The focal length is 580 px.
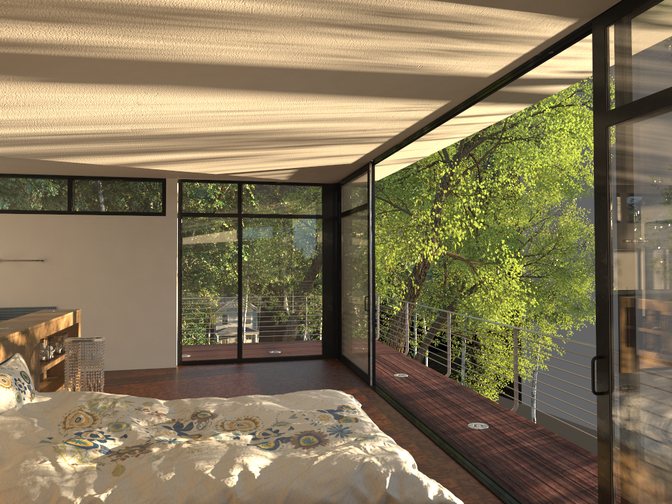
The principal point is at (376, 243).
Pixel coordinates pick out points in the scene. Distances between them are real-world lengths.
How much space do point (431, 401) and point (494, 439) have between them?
1.24 metres

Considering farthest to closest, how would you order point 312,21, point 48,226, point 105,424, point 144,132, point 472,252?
point 472,252, point 48,226, point 144,132, point 105,424, point 312,21

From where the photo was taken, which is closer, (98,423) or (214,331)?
(98,423)

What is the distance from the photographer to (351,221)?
739cm

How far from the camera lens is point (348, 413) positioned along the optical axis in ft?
10.1

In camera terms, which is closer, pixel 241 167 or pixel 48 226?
pixel 241 167

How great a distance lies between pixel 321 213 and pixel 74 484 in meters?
6.27

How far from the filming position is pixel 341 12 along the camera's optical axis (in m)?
2.06

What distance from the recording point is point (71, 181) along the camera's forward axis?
7.39m

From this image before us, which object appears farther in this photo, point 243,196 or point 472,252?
point 472,252

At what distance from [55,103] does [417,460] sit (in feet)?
10.3

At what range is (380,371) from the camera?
7.26 metres

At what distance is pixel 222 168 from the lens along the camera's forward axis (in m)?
5.30

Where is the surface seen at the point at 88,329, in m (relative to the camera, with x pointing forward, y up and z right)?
(7.32, -1.09, -3.64)

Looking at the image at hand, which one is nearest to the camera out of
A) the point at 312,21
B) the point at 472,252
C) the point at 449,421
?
the point at 312,21

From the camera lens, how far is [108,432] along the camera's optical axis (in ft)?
8.79

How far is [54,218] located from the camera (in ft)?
23.8

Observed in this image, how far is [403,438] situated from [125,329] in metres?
4.49

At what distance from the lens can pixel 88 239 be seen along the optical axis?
24.1 ft

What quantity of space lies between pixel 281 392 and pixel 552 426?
3889 centimetres

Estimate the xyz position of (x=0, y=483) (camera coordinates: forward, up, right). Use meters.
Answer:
(2.01, -0.83, -1.30)

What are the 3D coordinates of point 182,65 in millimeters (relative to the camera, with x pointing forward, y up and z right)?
(2351, 722, -787)

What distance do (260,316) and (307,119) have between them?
4760 mm
